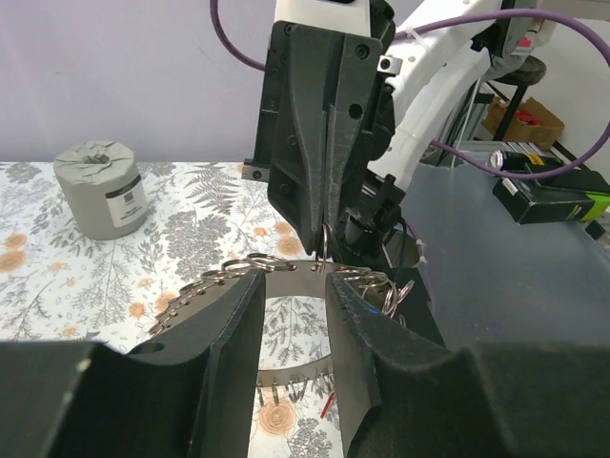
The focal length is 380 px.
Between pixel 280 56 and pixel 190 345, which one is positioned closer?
pixel 190 345

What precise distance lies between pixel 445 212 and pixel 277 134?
56.5 cm

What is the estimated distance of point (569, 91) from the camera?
232.7cm

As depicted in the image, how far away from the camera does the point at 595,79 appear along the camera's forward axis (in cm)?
215.6

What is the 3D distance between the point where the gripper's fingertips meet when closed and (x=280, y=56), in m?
0.131

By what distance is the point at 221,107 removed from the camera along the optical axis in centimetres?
70.5

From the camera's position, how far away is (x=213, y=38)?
2.038 feet

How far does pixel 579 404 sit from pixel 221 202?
65.2cm

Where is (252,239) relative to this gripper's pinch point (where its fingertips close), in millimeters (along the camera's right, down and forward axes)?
(-72, -7, 455)

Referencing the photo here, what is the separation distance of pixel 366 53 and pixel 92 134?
666 millimetres

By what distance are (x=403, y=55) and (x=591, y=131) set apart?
2522 mm

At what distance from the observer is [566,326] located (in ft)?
1.776

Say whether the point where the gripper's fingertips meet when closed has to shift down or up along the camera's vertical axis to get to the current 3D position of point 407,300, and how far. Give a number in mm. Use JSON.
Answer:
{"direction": "down", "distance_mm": 81}

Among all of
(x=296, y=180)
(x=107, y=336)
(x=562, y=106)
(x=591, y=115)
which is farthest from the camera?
(x=562, y=106)

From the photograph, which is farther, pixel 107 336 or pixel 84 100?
pixel 84 100

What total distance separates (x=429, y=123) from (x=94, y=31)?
536 mm

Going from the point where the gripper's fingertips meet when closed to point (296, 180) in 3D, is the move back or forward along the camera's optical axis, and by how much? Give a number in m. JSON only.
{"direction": "forward", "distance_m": 0.052}

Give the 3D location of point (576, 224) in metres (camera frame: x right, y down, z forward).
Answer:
(0.537, -0.015, 0.712)

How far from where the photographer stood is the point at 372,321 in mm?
92

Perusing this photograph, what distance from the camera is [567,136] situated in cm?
237.4

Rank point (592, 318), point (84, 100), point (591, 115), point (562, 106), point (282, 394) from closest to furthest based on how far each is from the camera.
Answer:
point (282, 394) < point (592, 318) < point (84, 100) < point (591, 115) < point (562, 106)

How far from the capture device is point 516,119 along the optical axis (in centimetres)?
227.9

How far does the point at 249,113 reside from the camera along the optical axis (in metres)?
0.721

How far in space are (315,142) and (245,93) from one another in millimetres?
558

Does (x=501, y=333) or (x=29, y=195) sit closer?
(x=501, y=333)

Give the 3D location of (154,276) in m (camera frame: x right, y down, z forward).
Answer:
(-0.204, 0.063, 0.534)

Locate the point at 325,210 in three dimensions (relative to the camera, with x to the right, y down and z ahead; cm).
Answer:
(1.3, -1.0, 17.6)
